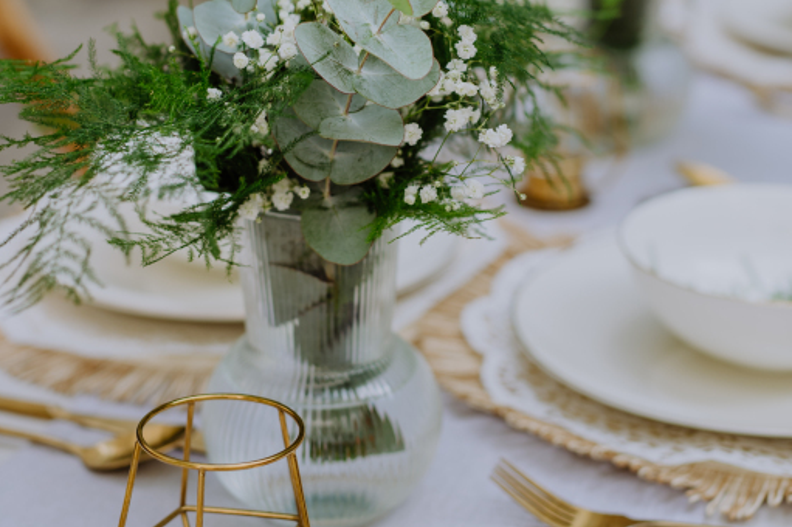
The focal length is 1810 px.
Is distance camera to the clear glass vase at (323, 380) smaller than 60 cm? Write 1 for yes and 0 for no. 0
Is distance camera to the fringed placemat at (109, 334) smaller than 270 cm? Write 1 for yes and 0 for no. 1
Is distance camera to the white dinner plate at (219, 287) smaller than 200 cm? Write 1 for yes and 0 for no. 1
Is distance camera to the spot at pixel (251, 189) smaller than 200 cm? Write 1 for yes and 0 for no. 1
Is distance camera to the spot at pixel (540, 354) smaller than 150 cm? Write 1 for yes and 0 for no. 1
